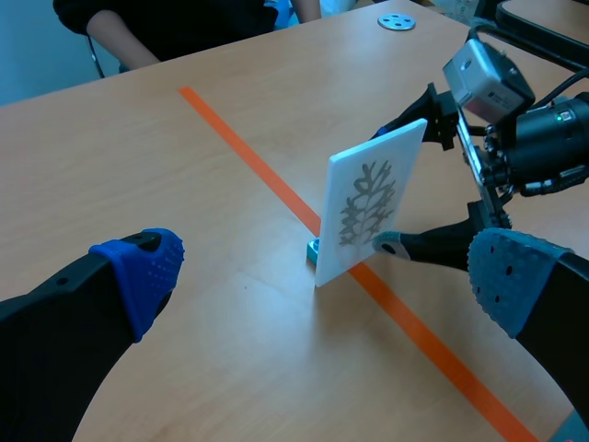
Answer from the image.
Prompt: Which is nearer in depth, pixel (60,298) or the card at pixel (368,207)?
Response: pixel (60,298)

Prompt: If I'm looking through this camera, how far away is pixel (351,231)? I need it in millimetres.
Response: ~302 mm

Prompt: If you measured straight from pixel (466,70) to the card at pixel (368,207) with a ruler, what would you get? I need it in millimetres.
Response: ~122 mm

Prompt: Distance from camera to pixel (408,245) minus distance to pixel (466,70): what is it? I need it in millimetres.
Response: ~79 mm

